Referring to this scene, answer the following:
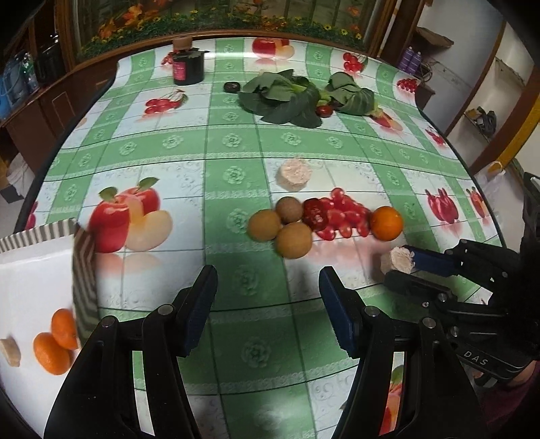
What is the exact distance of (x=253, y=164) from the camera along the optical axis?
199 mm

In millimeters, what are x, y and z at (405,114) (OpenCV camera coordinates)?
(332, -255, 372)

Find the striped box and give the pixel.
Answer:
(34, 233)

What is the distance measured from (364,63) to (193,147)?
18.16 inches

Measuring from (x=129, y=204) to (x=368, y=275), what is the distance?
21.9 cm

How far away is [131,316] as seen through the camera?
11.4 centimetres

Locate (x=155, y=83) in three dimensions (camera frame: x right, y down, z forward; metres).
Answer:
(-0.209, -0.257, 0.284)

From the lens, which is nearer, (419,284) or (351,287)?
(419,284)

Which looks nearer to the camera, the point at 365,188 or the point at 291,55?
the point at 365,188

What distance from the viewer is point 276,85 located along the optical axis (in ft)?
0.760

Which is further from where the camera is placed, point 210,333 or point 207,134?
point 207,134

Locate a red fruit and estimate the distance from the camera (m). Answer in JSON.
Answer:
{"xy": [316, 213], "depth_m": 0.161}

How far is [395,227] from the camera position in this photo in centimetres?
15.8

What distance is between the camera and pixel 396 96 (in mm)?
404

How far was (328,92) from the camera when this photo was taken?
28.9 cm

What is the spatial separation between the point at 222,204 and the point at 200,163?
0.055 metres

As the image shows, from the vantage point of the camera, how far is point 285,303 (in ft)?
0.454

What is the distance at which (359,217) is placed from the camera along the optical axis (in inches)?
7.27

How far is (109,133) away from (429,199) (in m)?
0.450
